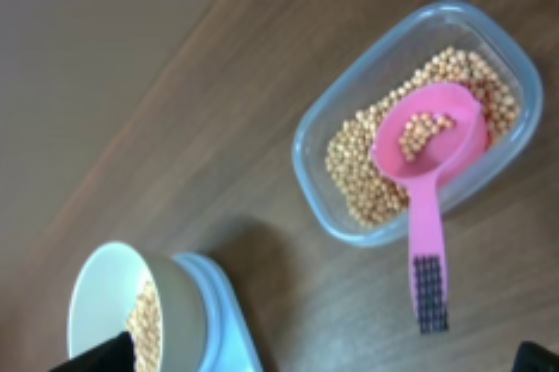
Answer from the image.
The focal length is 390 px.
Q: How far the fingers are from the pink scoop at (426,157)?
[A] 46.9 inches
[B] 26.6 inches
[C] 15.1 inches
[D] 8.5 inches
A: [D]
